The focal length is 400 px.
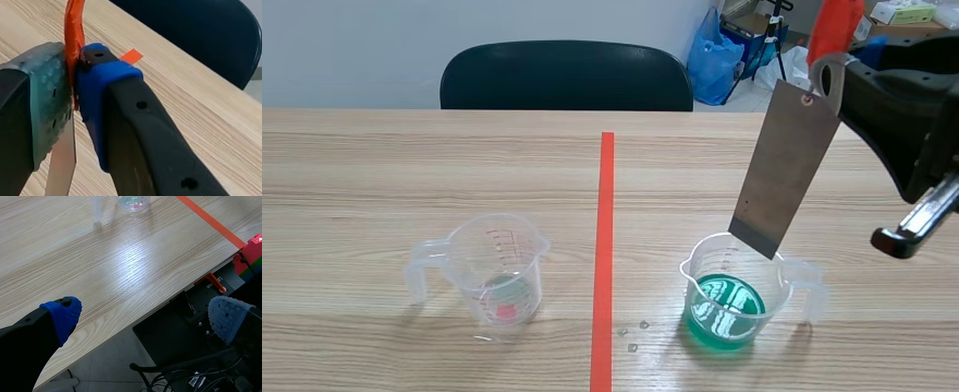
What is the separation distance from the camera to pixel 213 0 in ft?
2.00

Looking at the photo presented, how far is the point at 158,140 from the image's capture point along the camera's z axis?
0.248 ft

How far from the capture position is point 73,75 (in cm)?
11.9

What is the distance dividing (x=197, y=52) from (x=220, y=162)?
0.655 ft

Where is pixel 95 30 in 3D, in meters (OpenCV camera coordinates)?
(-0.053, -0.101, 0.579)

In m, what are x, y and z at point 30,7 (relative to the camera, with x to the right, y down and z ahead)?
(-0.150, -0.135, 0.572)

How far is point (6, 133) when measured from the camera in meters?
0.09

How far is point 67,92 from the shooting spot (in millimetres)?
120

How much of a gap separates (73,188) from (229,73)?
301mm

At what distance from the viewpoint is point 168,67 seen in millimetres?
567

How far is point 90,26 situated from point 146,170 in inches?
20.80

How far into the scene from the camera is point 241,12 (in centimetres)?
59.1

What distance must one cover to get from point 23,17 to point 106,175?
0.27 meters

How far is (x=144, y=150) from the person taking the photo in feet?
0.24

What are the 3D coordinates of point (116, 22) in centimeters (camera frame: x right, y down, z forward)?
(-2.3, -11.7, 60.3)

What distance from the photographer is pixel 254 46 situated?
22.55 inches

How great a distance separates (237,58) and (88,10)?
0.776 feet

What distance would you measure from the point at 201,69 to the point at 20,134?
510 millimetres
